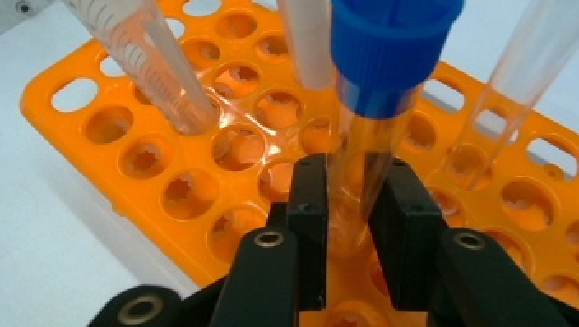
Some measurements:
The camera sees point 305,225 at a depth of 7.3 cm.
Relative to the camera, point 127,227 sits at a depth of 16.7 cm.
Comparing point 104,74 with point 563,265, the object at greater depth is point 104,74.
